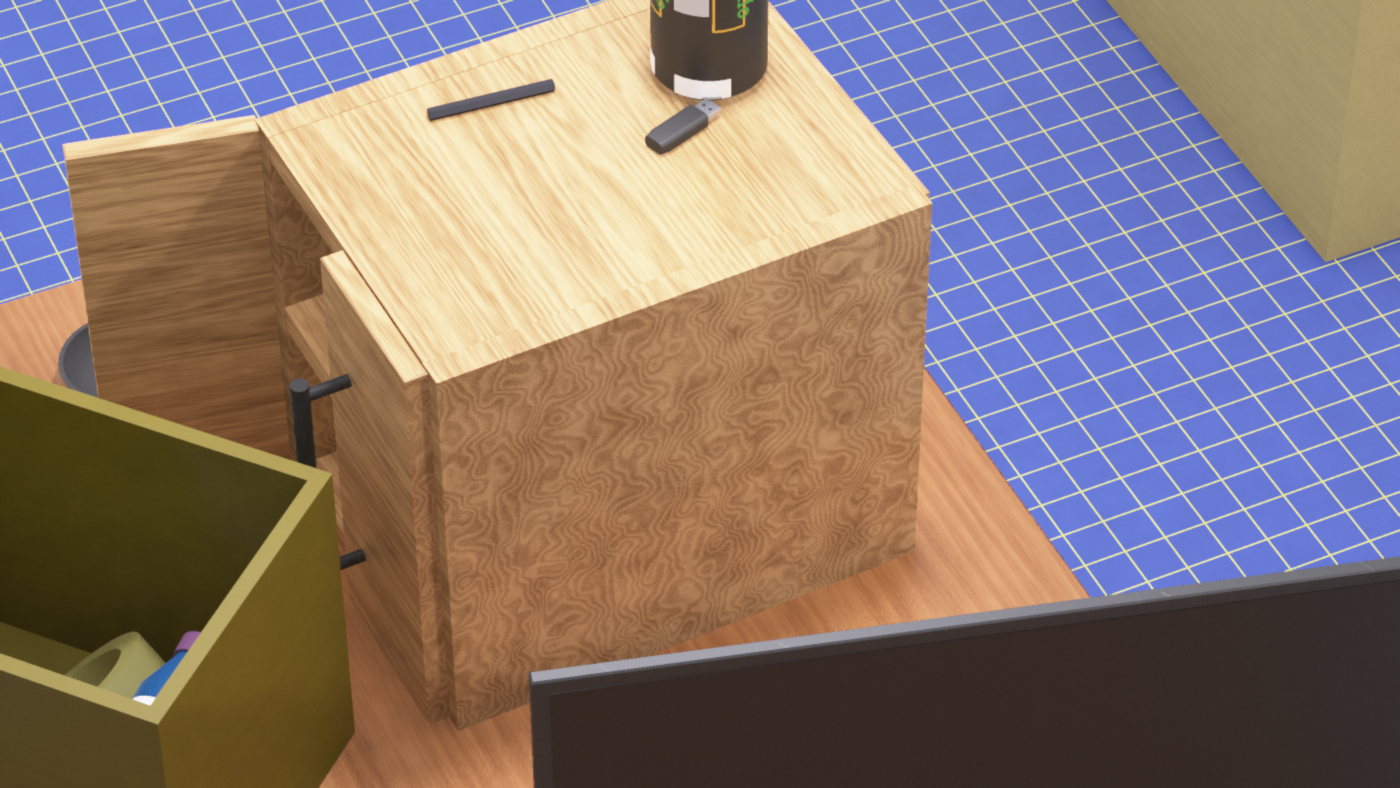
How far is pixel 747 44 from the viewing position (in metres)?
2.461

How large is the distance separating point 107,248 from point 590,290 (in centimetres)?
31.8

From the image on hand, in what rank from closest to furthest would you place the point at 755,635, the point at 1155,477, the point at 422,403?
the point at 422,403 → the point at 755,635 → the point at 1155,477

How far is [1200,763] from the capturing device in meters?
2.139

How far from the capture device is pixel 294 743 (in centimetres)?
243.7

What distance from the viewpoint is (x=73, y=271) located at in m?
4.077

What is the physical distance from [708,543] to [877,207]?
0.240 meters

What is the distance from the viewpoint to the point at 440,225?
7.915ft

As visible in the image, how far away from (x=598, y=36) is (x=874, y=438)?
28.9 centimetres

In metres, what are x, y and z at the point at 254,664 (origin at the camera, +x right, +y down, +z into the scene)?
(-0.245, 0.149, 2.344)

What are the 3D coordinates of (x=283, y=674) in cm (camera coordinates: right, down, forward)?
(-23.3, 15.7, 239.0)

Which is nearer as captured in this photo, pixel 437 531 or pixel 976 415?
pixel 437 531

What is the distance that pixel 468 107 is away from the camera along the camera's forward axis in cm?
247.7

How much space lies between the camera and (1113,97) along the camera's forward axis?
4255 mm

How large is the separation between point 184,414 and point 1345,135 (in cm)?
165.1

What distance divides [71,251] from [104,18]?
34.8cm

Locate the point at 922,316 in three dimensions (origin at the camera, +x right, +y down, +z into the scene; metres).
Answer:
(0.130, -0.045, 2.486)

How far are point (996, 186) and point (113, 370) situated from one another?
1721 mm

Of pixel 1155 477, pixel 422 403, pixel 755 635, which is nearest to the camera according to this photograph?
pixel 422 403

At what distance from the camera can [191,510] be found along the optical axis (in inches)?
95.66

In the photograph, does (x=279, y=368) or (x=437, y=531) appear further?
(x=279, y=368)

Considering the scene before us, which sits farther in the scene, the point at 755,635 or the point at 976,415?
the point at 976,415

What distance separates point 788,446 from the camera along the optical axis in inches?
98.57
